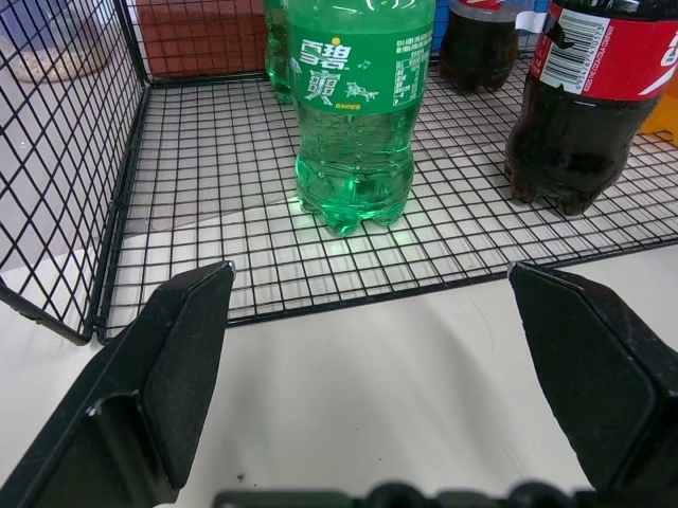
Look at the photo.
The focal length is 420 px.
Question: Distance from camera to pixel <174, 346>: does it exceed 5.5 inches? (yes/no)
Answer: No.

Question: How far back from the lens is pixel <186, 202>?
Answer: 9.6 inches.

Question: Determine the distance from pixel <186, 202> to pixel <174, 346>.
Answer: 7.5 inches.

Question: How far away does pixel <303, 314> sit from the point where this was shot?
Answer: 7.4 inches.

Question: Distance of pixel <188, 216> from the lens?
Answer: 9.2 inches.

